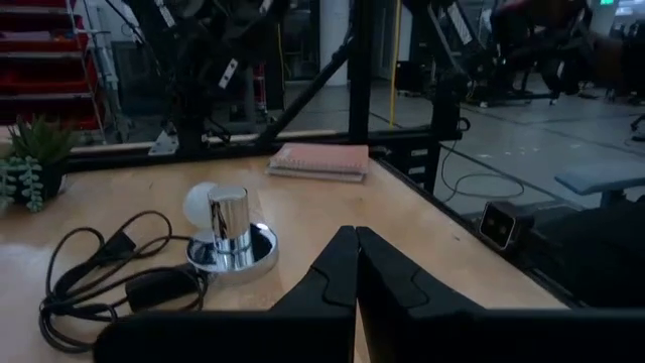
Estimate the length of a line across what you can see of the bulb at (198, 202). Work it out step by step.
True size ≈ 5.6 cm
Edges: (195, 226), (201, 182)
Apparent size = √((201 - 195)² + (226 - 182)²) = 44 px
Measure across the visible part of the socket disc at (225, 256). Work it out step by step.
True size ≈ 9.0 cm
Edges: (189, 261), (277, 250)
Apparent size = √((277 - 189)² + (261 - 250)²) = 89 px
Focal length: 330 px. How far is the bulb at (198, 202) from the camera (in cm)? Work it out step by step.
Distance = focal length × true size / apparent size = 330 × 5.6 / 44 = 42.0 cm
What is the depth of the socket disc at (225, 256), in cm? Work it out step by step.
Distance = focal length × true size / apparent size = 330 × 9.0 / 89 = 33.4 cm
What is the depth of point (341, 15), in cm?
450.0
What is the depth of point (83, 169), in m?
0.603
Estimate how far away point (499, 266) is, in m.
0.355
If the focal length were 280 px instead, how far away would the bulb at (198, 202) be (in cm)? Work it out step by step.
Distance = focal length × true size / apparent size = 280 × 5.6 / 44 = 35.6 cm
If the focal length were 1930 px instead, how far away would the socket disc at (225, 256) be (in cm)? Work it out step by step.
Distance = focal length × true size / apparent size = 1930 × 9.0 / 89 = 195.2 cm
